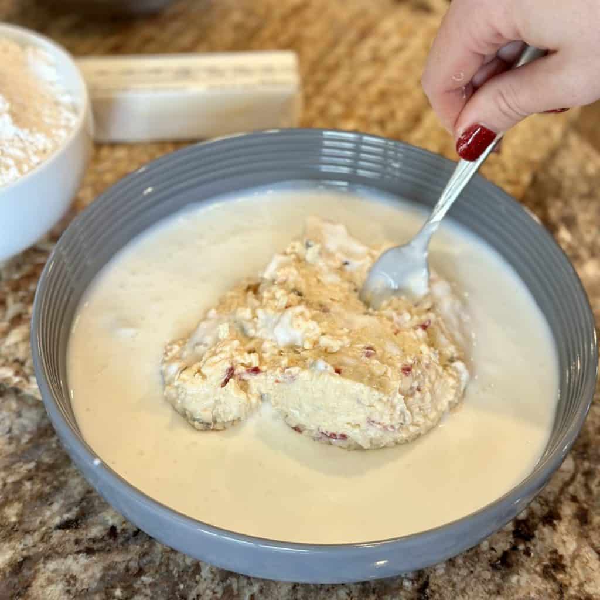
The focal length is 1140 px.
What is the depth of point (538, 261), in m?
0.472
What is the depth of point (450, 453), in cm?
42.1
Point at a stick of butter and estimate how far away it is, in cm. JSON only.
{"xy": [192, 95], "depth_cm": 55.6}
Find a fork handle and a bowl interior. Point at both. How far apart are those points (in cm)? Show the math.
Fork handle: at (471, 166), depth ≈ 44.5 cm
Bowl interior: at (334, 172), depth ≈ 51.4 cm
Offset across the image ≈ 5.2 cm
Depth offset = 51.4 − 44.5 = 6.9 cm
Straight-line distance = √(offset across the image² + depth offset²) = √(5.2² + 6.9²) = 8.6 cm
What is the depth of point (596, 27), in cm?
37.0
